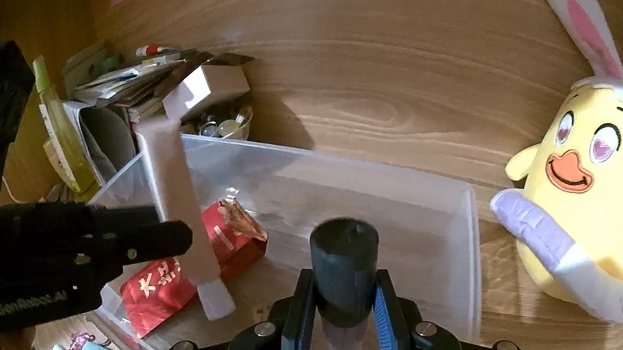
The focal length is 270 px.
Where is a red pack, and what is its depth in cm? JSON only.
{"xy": [158, 291], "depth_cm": 16.3}
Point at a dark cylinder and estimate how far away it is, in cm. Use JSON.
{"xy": [342, 244], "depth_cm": 9.8}
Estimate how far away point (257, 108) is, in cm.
29.6
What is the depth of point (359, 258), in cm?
9.4
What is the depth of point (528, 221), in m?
0.141
